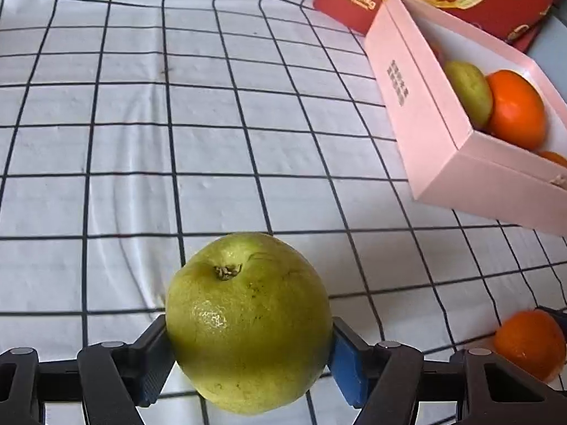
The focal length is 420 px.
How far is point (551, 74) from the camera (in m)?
0.376
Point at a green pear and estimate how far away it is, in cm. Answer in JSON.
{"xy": [248, 322], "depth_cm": 11.4}
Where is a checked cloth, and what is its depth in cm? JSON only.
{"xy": [24, 170], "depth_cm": 20.3}
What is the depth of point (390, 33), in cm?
31.6
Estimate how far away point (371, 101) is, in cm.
31.8
